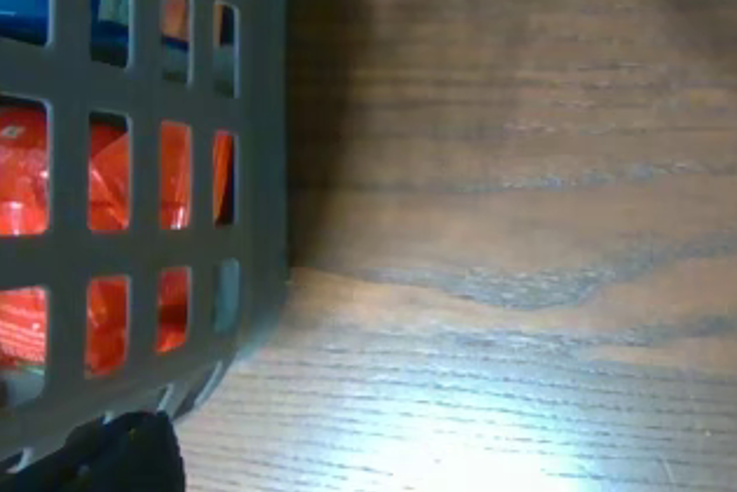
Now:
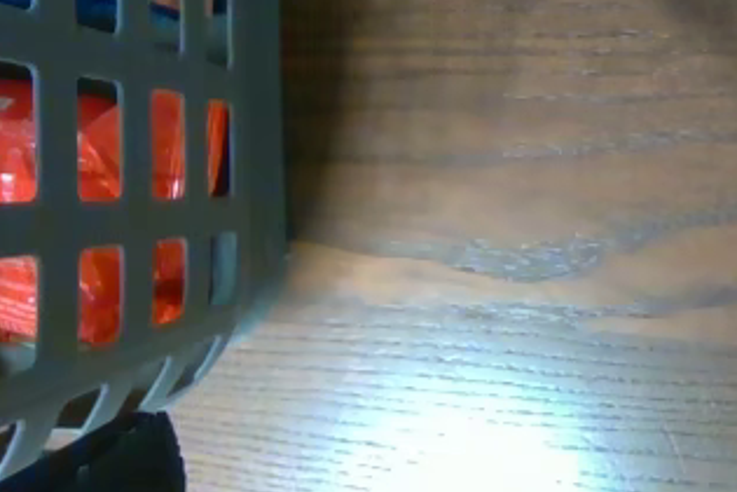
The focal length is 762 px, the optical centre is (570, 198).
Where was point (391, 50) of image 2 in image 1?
[394, 80]
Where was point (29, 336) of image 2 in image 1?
[35, 362]
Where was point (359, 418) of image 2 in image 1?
[356, 443]
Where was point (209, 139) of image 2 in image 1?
[214, 168]
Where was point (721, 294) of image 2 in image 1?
[717, 323]
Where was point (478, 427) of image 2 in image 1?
[475, 454]
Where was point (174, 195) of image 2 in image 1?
[179, 224]
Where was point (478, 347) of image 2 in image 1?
[476, 374]
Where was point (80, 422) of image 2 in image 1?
hidden
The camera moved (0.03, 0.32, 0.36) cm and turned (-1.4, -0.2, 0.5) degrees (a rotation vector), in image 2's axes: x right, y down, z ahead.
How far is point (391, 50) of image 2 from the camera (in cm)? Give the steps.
Same point in image 1: (394, 80)
Lens distortion: small
Without the rotation = (394, 80) rotated by (1.4, 0.2, -0.5) degrees = (395, 62)
Parallax in y = 62 - 50 = 12 px
Pixels from centre = 62 - 198 = -136 px
Depth = (focal length * move down - pixels from centre * move ahead) / parallax = (762 * 0.32 - (-136) * 0.36) / 12 = (243.84 - (-48.96)) / 12 = 292.8 / 12 = 24.4 cm
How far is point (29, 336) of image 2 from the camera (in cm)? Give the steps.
Same point in image 1: (35, 362)
Lens distortion: too large to triangulate
Depth: about 15.7 cm
